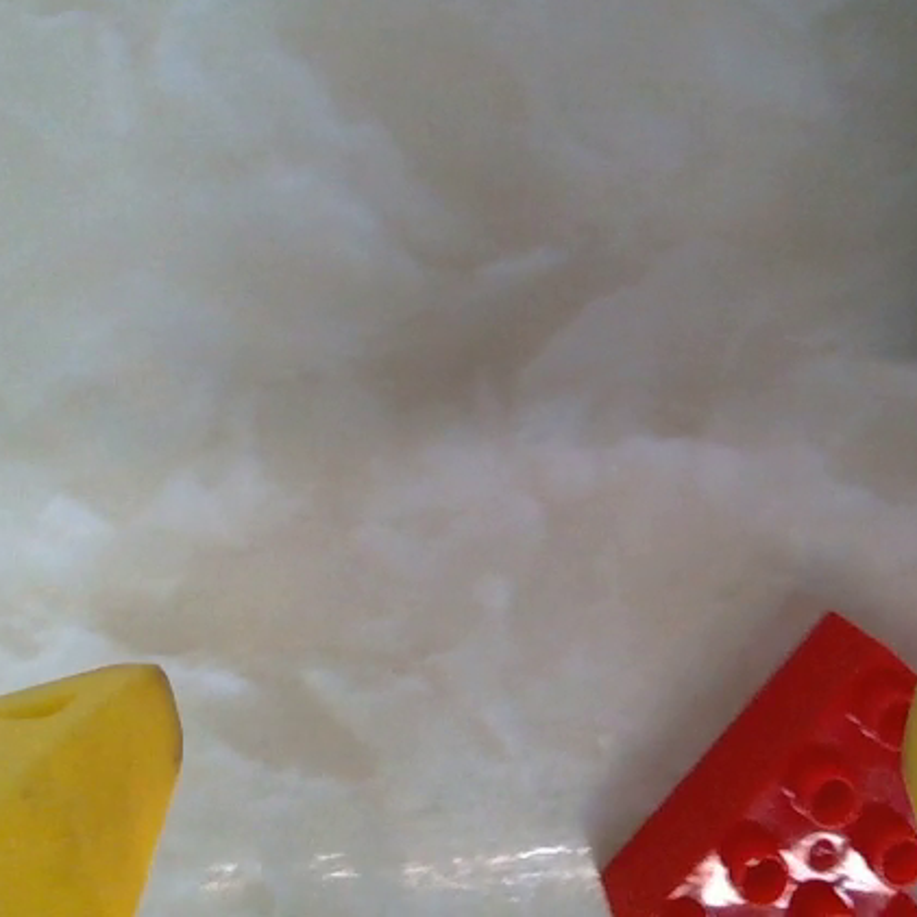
### How much further along its pointing direction must the tool tip go to reach the level of the red flat brick located at (789,809)?
Roughly 2.5 centimetres

### The red flat brick located at (789,809), relative to the gripper: left side or right side?
Right

### wrist camera vertical offset from the tool axis to the red flat brick located at (789,809)
Down 4.7 centimetres

